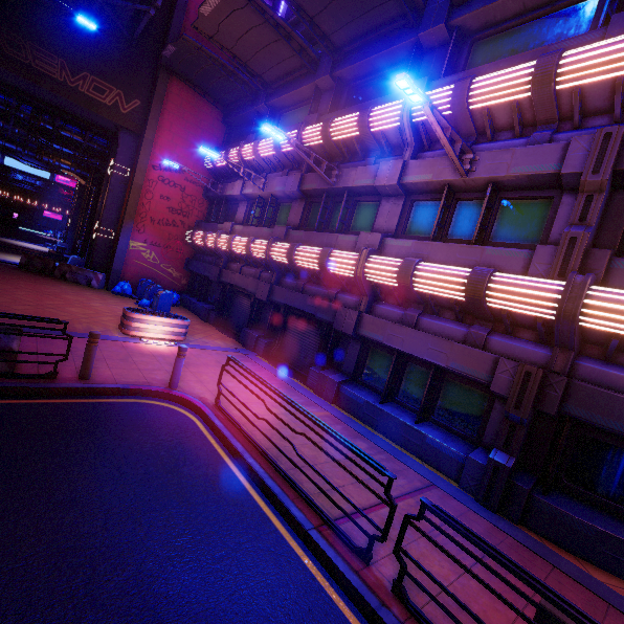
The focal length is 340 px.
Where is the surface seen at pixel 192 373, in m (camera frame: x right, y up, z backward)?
(-3.46, -1.75, -9.64)

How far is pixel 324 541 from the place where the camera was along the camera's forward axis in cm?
461

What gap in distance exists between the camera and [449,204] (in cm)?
923

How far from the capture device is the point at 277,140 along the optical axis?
14.4 meters

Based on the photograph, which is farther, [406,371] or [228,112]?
[228,112]

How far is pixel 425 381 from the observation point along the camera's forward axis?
918 centimetres

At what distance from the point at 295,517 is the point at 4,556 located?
3.31 metres

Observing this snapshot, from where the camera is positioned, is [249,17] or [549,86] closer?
[549,86]

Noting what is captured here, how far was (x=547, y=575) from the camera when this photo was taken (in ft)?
17.3

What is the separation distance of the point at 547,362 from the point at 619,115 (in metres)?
5.11

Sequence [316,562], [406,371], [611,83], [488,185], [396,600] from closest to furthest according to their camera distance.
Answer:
[396,600]
[316,562]
[611,83]
[488,185]
[406,371]

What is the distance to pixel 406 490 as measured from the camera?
6.59 meters

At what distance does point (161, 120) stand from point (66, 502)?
20.3 m

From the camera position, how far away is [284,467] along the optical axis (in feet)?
20.2

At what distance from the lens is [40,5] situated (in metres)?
16.2

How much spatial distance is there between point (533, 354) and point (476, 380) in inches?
49.9

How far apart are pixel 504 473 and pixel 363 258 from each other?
6134 millimetres

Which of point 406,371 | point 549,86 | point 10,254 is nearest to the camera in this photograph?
point 549,86

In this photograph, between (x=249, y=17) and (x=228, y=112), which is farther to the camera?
(x=228, y=112)

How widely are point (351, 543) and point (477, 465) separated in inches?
153

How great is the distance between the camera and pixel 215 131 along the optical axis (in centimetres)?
2071

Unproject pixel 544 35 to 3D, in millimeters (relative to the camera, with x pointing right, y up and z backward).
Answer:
(5809, 6918, -8351)

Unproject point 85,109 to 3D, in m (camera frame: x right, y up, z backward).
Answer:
(-12.35, 11.05, -18.16)
